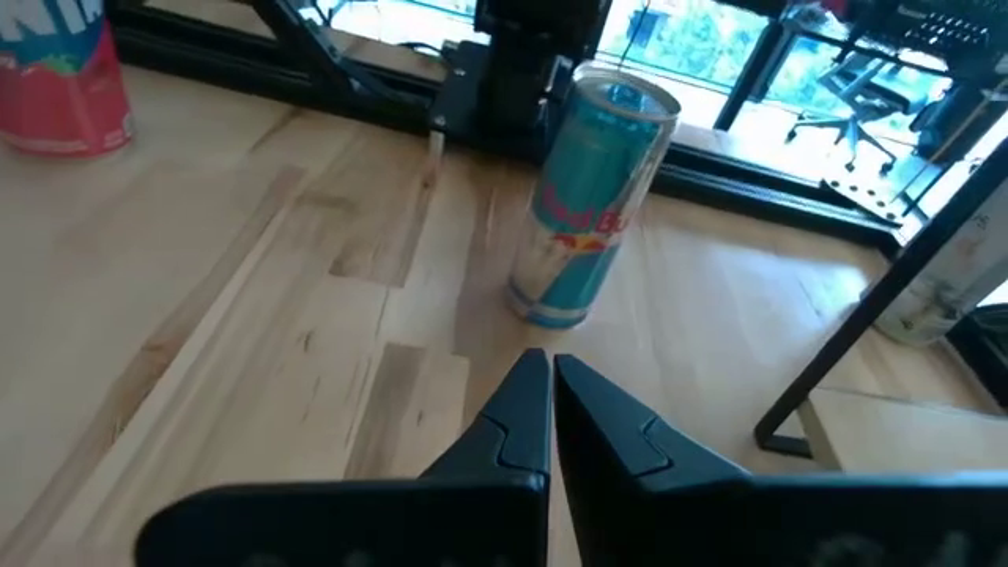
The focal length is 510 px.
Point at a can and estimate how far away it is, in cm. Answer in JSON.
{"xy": [615, 136], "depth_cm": 22.0}
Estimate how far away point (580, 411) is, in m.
0.078
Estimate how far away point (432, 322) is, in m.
0.281
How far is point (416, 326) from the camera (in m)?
0.276
